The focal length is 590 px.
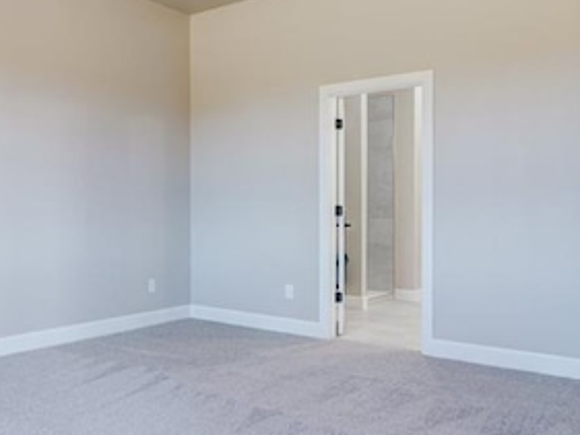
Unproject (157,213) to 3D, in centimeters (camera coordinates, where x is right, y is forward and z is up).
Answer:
(-128, 554, 4)

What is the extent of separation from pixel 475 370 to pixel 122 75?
370cm

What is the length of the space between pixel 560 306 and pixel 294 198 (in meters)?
2.18

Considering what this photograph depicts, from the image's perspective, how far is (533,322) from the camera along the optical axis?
14.3ft

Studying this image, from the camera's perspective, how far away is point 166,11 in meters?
5.66

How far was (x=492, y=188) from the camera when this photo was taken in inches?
177

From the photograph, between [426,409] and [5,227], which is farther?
[5,227]

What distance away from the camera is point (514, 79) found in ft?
14.4

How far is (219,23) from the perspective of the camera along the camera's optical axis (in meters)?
5.78

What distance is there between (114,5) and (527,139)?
348 centimetres

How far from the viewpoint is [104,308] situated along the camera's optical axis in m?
4.98

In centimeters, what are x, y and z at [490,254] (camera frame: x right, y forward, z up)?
(136, 450, -26)

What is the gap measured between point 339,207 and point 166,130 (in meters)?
1.81

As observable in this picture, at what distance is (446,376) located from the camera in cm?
417

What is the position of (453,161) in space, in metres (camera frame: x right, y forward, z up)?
(1.14, 4.62, 0.41)

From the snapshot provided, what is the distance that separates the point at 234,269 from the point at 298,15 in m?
2.39

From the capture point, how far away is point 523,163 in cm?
437

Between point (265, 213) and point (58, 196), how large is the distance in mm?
1884

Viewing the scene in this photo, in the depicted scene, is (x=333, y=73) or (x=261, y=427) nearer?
(x=261, y=427)

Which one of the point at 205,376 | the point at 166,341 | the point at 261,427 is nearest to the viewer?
the point at 261,427

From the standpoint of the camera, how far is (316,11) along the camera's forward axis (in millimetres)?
5216

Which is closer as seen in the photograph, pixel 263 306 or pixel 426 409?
pixel 426 409

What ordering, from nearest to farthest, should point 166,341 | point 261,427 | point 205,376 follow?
point 261,427, point 205,376, point 166,341
